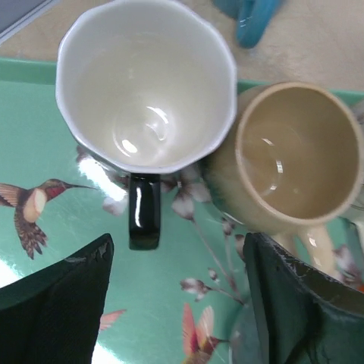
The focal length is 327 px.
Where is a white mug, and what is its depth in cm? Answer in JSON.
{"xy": [146, 83], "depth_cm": 17.1}
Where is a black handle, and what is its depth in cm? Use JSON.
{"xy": [143, 212], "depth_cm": 15.2}
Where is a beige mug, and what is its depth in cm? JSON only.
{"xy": [297, 155], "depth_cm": 24.7}
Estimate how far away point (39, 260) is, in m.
0.23
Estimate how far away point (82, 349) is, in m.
0.11
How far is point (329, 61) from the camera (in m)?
0.30
